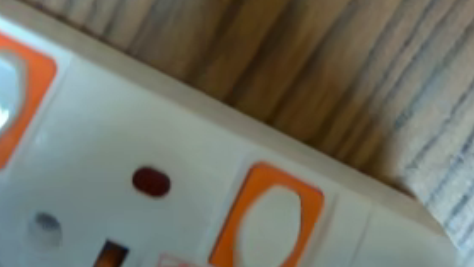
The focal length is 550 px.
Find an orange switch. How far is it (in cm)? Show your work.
Location: (277, 206)
Edges: (232, 211), (306, 244)
Span in pixels = sqrt((306 - 232)**2 + (244 - 211)**2) = 81 px
Physical span ~ 1.5 cm
Distance from the camera = focal length * physical span / span in pixels = 550 * 1.5 / 81 = 10.2 cm
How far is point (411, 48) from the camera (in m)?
0.118
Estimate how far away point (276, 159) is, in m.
0.103
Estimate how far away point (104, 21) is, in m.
0.113
